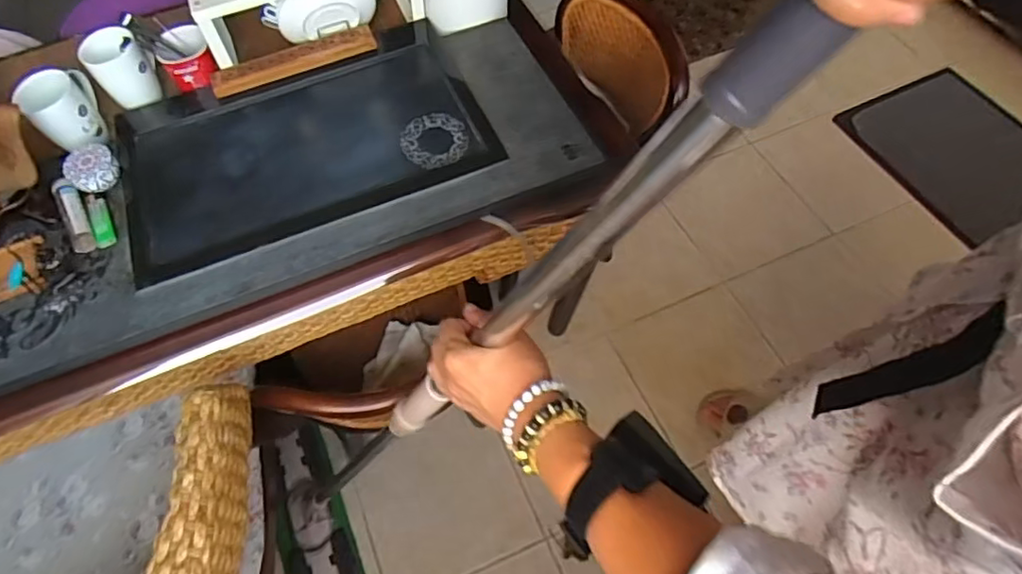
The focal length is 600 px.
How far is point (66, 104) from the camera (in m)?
0.788
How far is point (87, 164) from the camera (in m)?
0.769
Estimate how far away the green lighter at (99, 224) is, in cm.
76.9
